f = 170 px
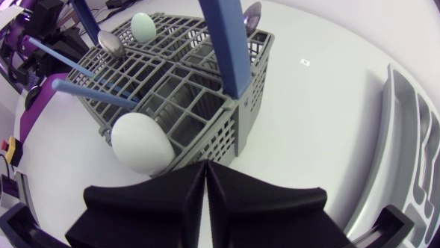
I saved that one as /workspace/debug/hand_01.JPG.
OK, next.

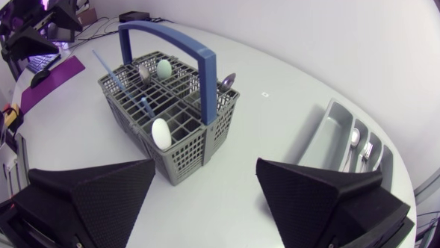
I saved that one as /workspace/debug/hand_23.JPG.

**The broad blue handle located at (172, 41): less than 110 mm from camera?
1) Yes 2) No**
2

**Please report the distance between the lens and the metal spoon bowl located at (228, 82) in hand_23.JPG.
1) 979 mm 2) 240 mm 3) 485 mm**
2

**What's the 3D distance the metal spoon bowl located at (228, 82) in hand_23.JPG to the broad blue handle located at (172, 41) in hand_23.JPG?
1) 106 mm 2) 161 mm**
1

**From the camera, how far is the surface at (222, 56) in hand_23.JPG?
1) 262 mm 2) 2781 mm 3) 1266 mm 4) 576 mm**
4

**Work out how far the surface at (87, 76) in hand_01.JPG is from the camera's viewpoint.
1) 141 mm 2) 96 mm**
1

